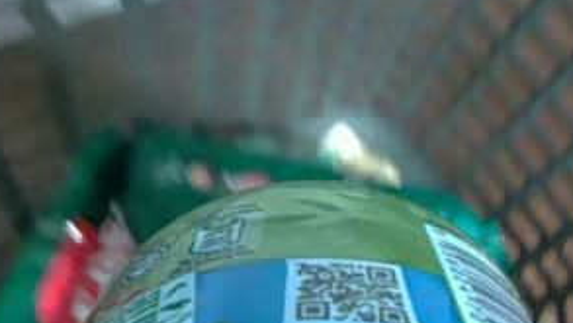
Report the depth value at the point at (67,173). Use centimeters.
32.5
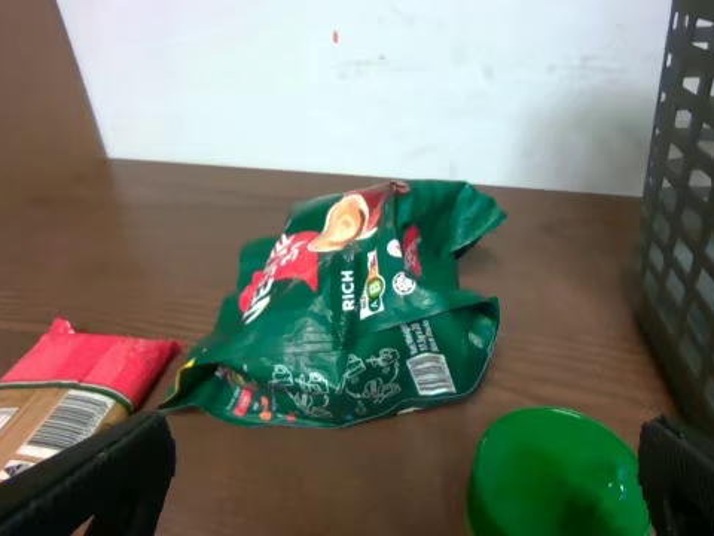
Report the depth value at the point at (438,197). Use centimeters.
35.7
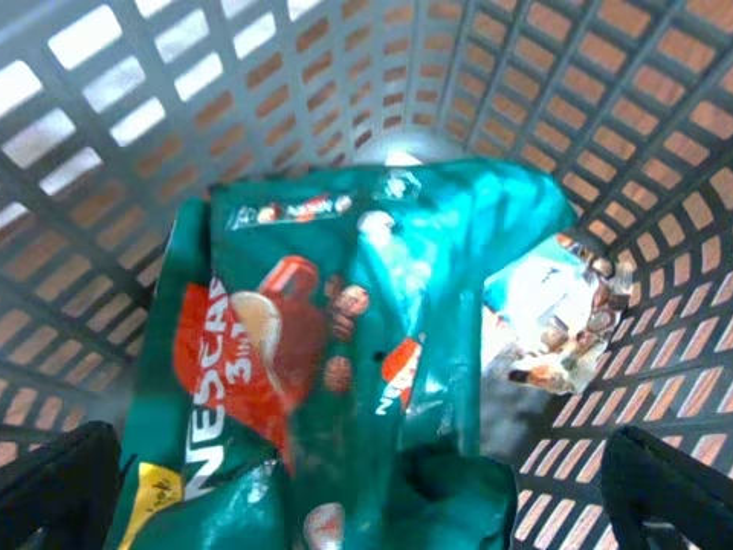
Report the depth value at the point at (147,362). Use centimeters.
26.2
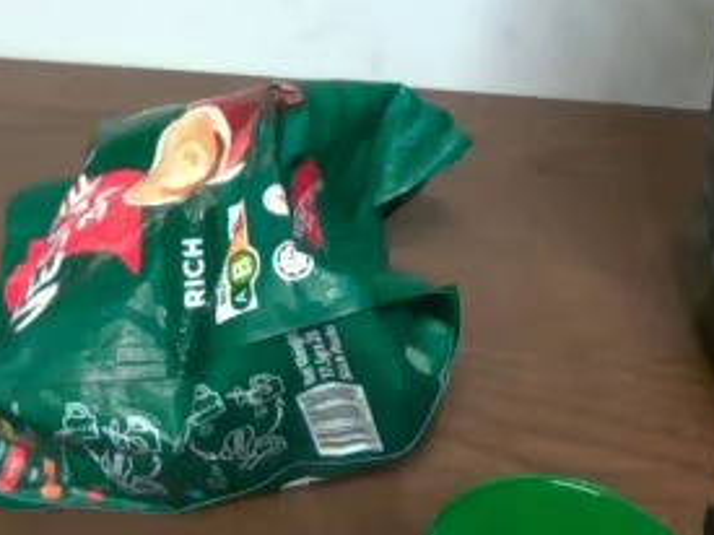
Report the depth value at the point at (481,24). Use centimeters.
58.5
